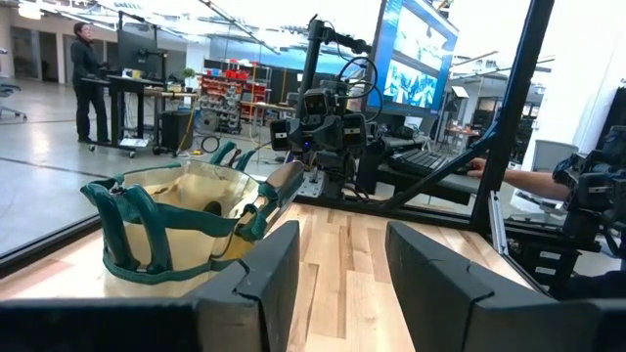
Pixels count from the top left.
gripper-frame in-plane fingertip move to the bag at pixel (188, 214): Left 12.1 centimeters, down 6.7 centimeters.
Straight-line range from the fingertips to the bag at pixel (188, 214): 20.4 centimeters.
